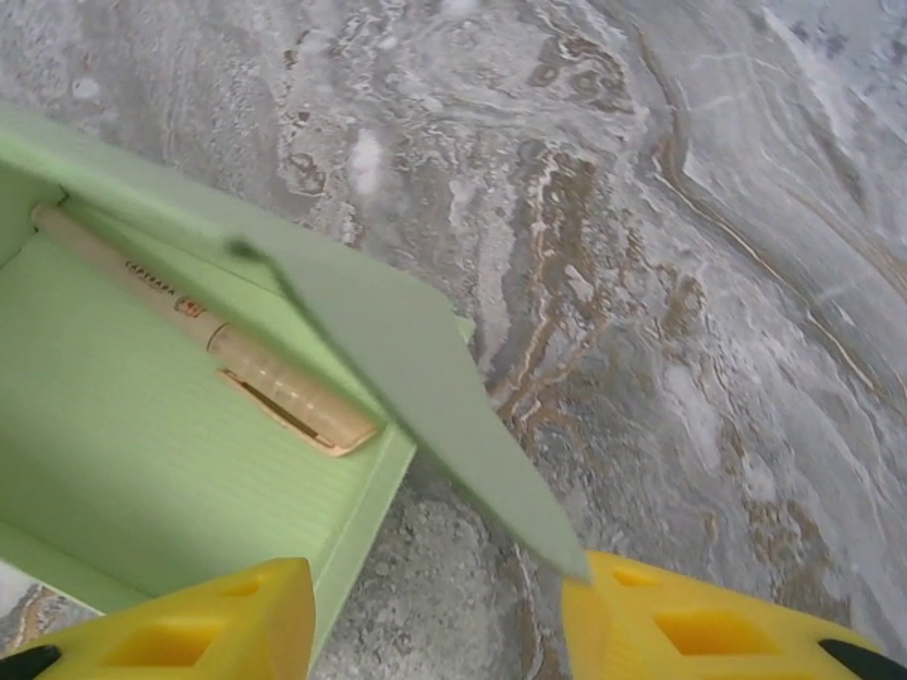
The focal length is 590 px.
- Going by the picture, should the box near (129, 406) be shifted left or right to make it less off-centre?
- right
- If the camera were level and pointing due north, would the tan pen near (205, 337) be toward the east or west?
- west
